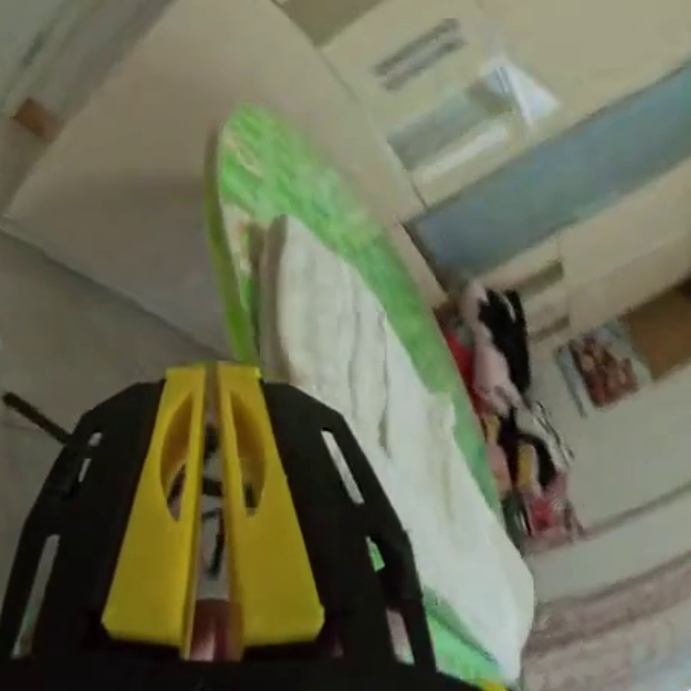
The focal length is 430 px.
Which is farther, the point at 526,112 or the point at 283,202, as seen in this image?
the point at 526,112

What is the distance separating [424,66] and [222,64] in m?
0.528

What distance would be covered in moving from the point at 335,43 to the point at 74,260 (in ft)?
3.311

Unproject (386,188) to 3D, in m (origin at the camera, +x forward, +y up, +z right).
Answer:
(1.343, 0.487, 0.147)

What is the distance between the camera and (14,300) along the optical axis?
3.150ft

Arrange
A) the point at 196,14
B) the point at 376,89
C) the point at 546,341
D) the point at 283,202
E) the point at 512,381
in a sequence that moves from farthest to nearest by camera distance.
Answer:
1. the point at 546,341
2. the point at 512,381
3. the point at 376,89
4. the point at 196,14
5. the point at 283,202

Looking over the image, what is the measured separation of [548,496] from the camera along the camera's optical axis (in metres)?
2.373

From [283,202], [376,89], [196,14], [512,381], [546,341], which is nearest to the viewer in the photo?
[283,202]

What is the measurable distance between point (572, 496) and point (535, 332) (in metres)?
0.959

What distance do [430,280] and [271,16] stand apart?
3.823ft

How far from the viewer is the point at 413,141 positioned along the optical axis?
122.6cm

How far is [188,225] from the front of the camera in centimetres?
122.3

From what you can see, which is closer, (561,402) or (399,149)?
(399,149)

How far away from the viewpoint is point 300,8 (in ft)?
2.705

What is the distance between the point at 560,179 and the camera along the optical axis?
1497 millimetres

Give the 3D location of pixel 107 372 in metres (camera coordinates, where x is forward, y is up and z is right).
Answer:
(1.195, -0.080, -0.736)

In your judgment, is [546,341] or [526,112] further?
[546,341]

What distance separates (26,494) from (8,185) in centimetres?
103.8

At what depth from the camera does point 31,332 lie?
97.8 centimetres

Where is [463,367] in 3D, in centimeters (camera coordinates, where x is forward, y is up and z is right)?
(177.4, -8.4, 48.7)

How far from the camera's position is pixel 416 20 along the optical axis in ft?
3.029

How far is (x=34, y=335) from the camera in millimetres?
985

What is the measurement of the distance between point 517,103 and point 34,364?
63.68 inches
